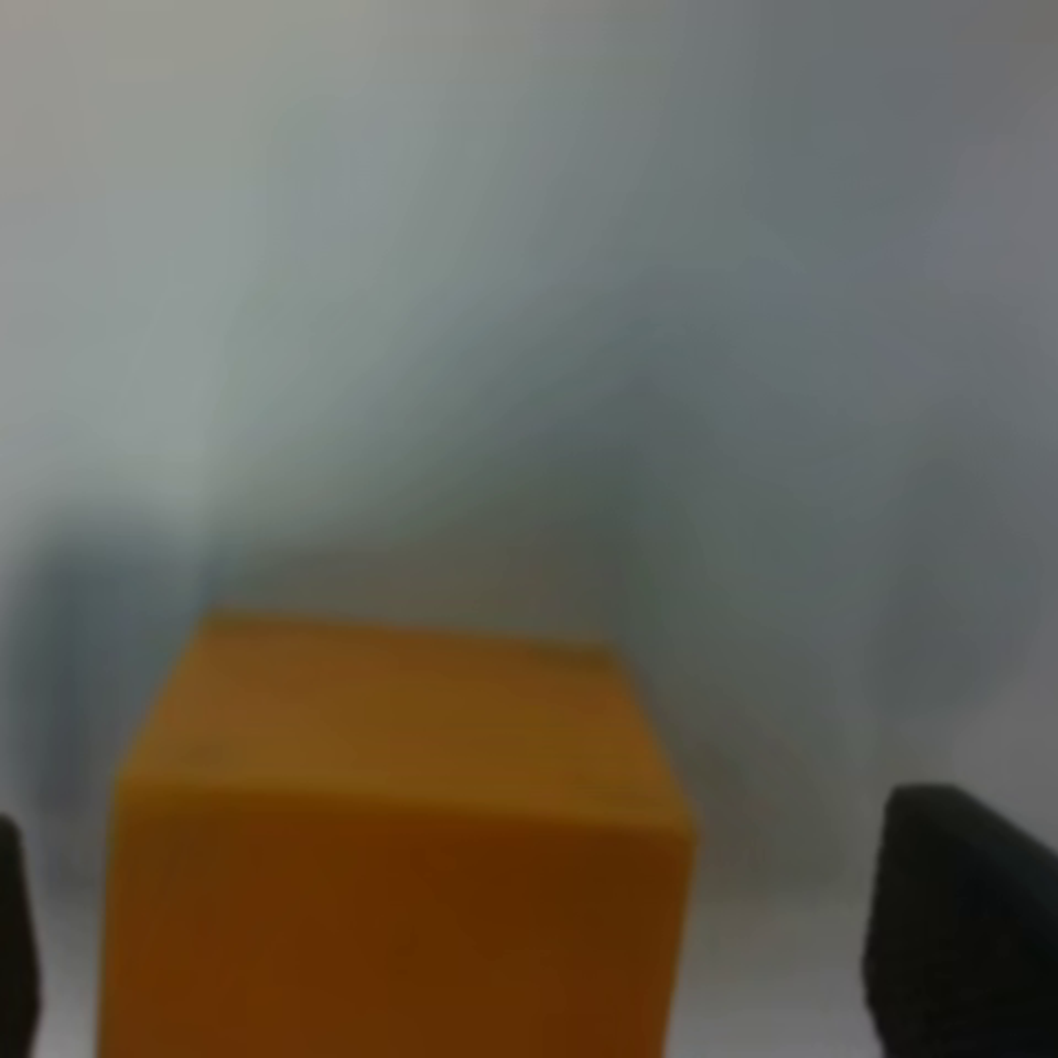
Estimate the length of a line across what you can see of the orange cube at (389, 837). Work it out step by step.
Real span: about 4.0 cm
Edge pixels: (111, 837), (693, 837)
Span in pixels = 693 - 111 = 582 px
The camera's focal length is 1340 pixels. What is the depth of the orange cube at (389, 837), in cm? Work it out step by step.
Distance = focal length * real span / span in pixels = 1340 * 4.0 / 582 = 9.2 cm
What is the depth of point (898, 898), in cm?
11.3
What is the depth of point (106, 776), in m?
0.132
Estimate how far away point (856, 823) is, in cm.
13.3
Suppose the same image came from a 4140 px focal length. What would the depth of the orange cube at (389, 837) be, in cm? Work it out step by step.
Distance = focal length * real span / span in pixels = 4140 * 4.0 / 582 = 28.5 cm
